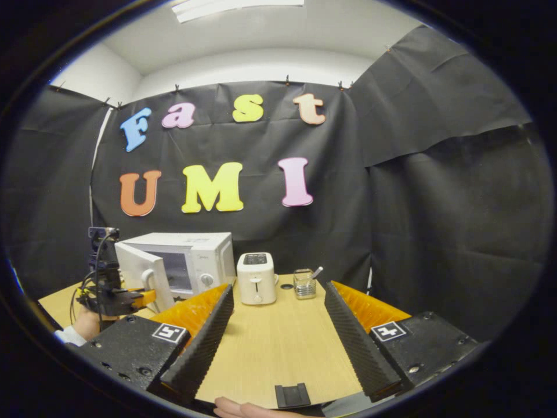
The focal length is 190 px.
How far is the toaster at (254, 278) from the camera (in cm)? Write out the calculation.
Actual size ≈ 13.7 cm
Opposite edges: (237, 280), (277, 276)
Size in the image = sqrt((277 - 237)^2 + (280 - 276)^2) = 40 px
Distance from the camera = focal length * actual size / size in the image = 190 * 13.7 / 40 = 65.1 cm
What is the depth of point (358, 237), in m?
0.99
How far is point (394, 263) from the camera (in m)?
0.74
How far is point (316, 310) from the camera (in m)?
0.54
